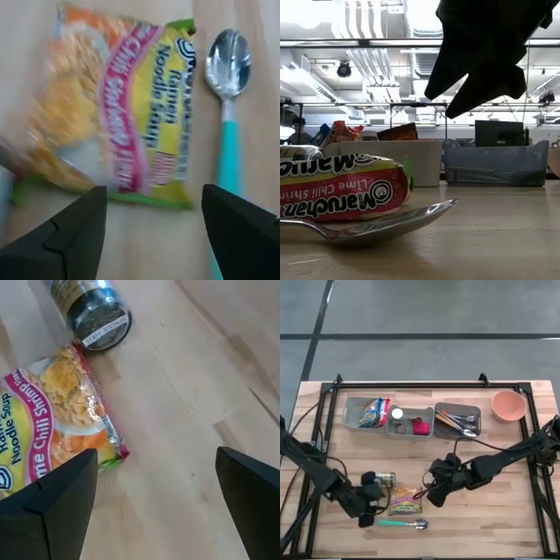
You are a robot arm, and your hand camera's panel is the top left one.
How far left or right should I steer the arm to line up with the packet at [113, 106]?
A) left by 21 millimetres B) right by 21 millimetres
A) left by 21 millimetres

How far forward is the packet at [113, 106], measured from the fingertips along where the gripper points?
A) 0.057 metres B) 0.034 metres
A) 0.057 metres

